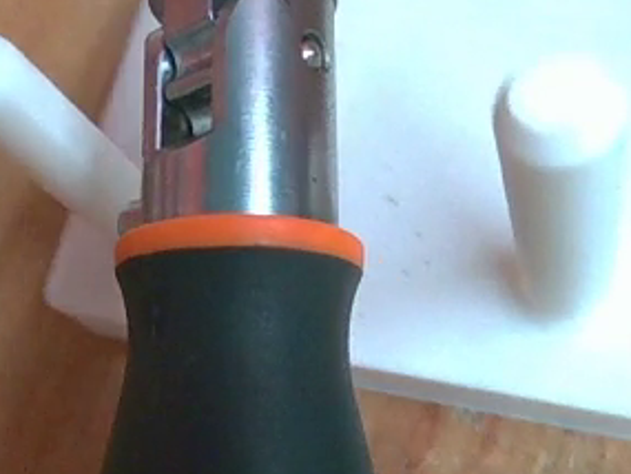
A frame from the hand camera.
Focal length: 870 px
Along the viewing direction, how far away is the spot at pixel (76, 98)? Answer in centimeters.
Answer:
Roughly 21.2 cm
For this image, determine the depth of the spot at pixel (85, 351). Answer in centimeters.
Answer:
Roughly 18.4 cm
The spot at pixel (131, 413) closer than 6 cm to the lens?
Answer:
No
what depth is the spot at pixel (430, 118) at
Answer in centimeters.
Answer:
Roughly 16.5 cm
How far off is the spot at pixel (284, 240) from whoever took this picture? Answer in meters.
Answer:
Roughly 0.082 m
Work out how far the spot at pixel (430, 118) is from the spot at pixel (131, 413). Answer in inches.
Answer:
Roughly 3.9 in
